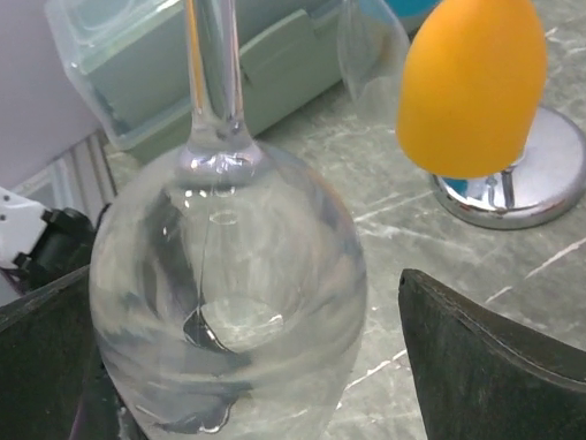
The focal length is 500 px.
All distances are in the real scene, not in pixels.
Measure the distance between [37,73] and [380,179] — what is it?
49.0 centimetres

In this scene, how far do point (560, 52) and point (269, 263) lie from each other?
0.590 meters

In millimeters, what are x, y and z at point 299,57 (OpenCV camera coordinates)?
(7, -187, 574)

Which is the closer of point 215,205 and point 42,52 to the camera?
point 215,205

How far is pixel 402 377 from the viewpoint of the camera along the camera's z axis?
438 millimetres

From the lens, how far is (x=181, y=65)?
53.0cm

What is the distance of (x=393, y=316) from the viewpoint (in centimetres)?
46.9

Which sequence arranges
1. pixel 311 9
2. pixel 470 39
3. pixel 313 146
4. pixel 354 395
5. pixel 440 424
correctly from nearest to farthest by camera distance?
pixel 440 424 → pixel 470 39 → pixel 354 395 → pixel 311 9 → pixel 313 146

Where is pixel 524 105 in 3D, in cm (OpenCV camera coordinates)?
(12.8, -6.3, 28.1)

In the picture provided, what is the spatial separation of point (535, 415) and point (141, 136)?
1.749ft

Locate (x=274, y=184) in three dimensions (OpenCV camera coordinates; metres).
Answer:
(-0.004, -0.007, 0.100)

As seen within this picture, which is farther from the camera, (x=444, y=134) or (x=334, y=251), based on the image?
(x=444, y=134)

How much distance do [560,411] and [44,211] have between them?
19.04 inches

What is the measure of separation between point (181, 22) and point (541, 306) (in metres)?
0.431

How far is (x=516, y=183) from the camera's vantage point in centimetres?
47.8

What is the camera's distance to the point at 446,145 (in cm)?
30.0

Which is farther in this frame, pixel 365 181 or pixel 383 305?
pixel 365 181

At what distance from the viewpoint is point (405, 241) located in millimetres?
505

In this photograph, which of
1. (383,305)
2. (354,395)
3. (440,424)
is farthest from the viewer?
(383,305)

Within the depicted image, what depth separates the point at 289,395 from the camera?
11.4cm

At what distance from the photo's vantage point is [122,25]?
19.51 inches

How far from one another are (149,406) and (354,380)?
0.363 metres

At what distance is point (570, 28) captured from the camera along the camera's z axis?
0.582m
